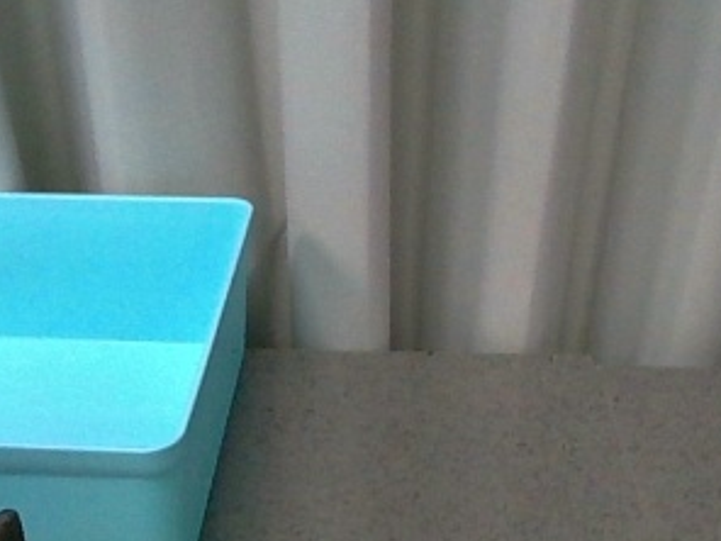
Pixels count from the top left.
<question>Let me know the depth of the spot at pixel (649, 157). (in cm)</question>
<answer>approx. 60.6 centimeters</answer>
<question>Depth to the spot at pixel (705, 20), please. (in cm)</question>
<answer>approx. 55.4 centimeters</answer>
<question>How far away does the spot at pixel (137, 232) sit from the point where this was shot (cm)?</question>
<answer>approx. 58.3 centimeters</answer>
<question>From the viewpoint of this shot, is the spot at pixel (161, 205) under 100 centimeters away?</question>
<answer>yes</answer>
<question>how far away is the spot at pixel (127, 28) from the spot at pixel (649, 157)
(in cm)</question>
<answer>approx. 32.0 centimeters</answer>
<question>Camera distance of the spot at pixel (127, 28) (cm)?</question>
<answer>approx. 54.3 centimeters</answer>
